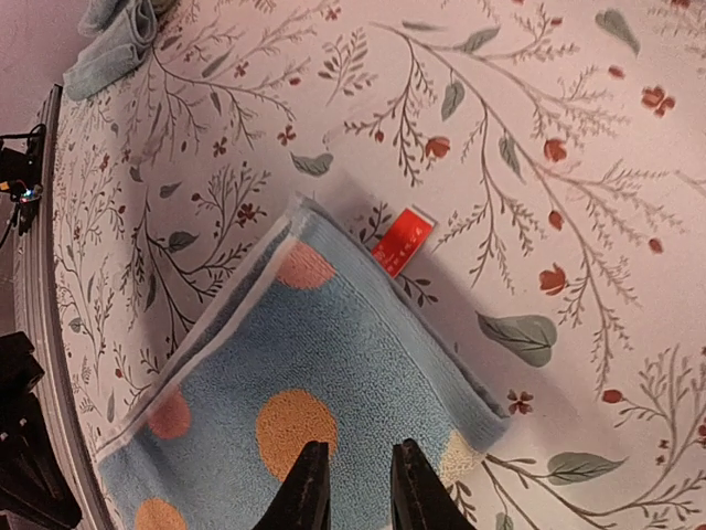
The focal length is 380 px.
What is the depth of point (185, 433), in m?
0.180
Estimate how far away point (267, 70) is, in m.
0.223
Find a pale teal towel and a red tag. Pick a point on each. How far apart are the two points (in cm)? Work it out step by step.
Pale teal towel: at (116, 31), depth: about 30.1 cm
Red tag: at (403, 242), depth: about 16.2 cm
Offset in the image plane: about 37.3 cm
Depth offset = 30.1 - 16.2 = 13.9 cm
Distance = sqrt(offset in the image plane^2 + depth offset^2) = sqrt(37.3^2 + 13.9^2) = 39.8 cm
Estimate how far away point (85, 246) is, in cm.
29.4
